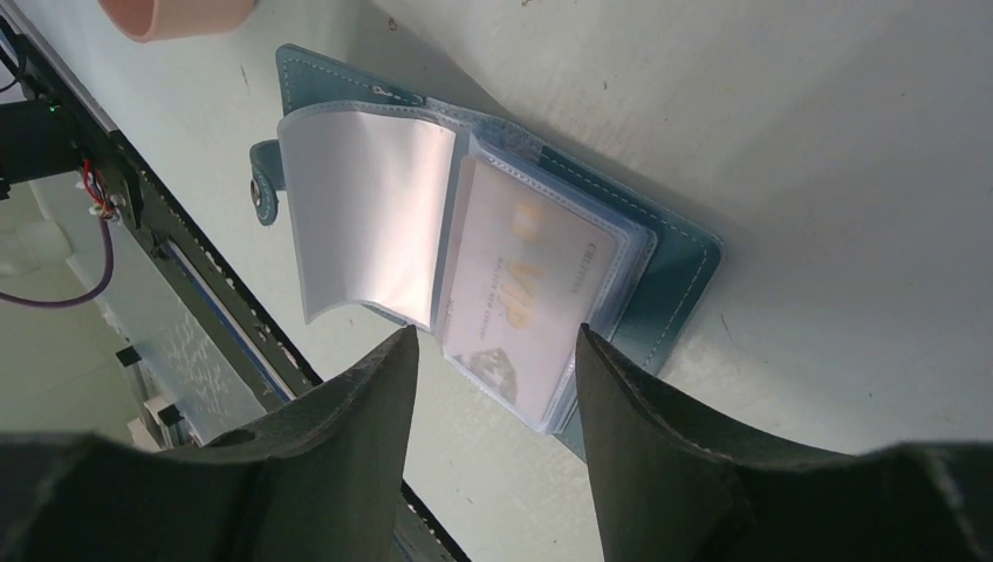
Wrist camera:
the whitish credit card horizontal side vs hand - right
